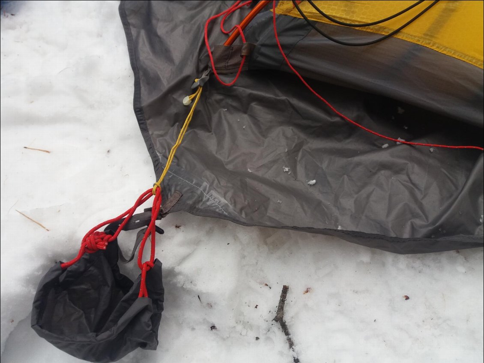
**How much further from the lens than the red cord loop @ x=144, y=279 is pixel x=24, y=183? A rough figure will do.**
around 10cm

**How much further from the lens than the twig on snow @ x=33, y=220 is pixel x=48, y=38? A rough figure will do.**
around 9cm

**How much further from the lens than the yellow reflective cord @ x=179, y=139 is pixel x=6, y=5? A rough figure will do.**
around 13cm

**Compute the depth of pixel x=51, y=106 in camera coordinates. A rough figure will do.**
around 63cm

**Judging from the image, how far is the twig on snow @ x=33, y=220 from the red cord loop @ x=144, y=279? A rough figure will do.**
around 20cm

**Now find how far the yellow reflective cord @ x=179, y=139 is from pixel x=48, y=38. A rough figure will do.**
around 31cm

